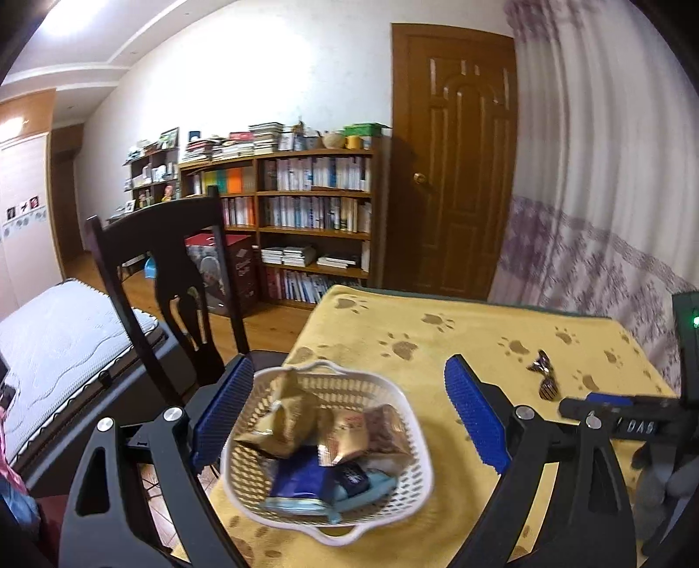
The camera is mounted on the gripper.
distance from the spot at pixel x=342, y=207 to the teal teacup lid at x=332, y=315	Teal teacup lid not visible
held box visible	No
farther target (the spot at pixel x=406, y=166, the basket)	The spot at pixel x=406, y=166
